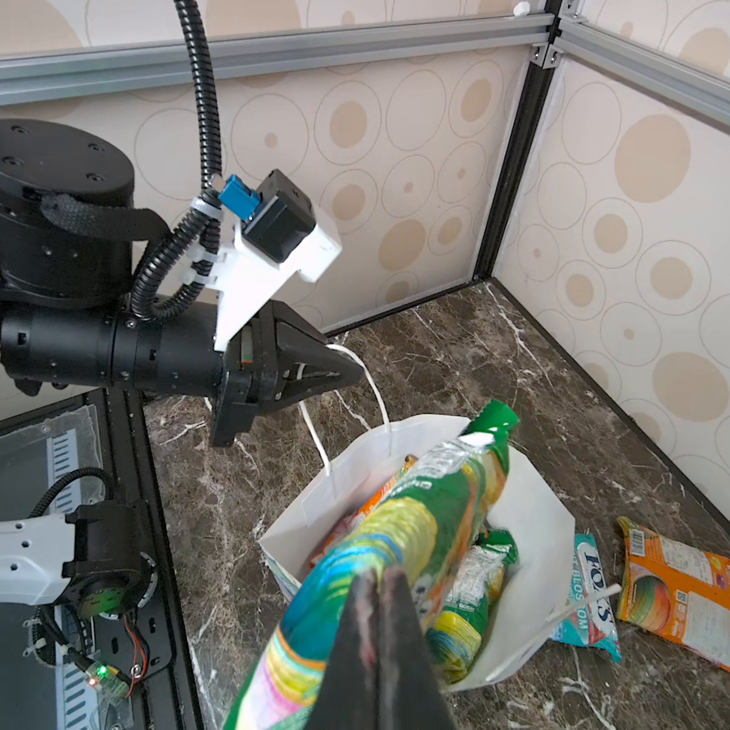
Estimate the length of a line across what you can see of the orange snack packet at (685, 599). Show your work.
Physical span ≈ 12.5 cm
Endpoints: (666, 639), (709, 553)
Span in pixels = sqrt((709 - 666)^2 + (639 - 553)^2) = 96 px
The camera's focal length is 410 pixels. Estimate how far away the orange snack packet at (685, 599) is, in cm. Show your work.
Depth = focal length * physical span / span in pixels = 410 * 12.5 / 96 = 53.4 cm
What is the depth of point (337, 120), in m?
0.56
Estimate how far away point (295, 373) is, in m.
0.30
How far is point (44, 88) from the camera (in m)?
0.38
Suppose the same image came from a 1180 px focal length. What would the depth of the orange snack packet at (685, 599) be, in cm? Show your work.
Depth = focal length * physical span / span in pixels = 1180 * 12.5 / 96 = 153.6 cm
